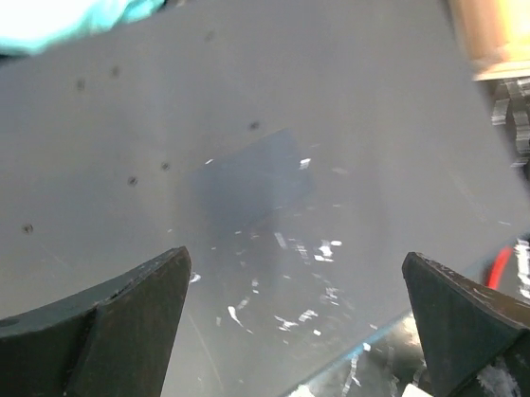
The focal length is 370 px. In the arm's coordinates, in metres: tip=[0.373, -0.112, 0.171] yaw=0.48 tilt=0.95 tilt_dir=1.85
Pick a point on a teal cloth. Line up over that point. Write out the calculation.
Teal cloth: at (42, 15)
Going straight down, the gripper lands at: (255, 250)
Offset right in the picture ≈ -0.143 m
Offset up in the picture ≈ 0.154 m
Picture right, in the arm's axes = (cos(yaw), sin(yaw)) = (cos(0.48), sin(0.48)) = (0.887, 0.462)
Picture up, in the arm's axes = (-sin(yaw), cos(yaw)) = (-0.462, 0.887)
Move = offset right × picture right + offset up × picture up = -0.143 × (0.887, 0.462) + 0.154 × (-0.462, 0.887) = (-0.198, 0.071) m
Target = tip + move = (0.373, -0.112) + (-0.198, 0.071) = (0.175, -0.041) m
Distance to move = √((-0.198)² + 0.071²) = 0.210 m
Lined up before the move (within 0.02 m)? 0.210 ≥ 0.02, so no
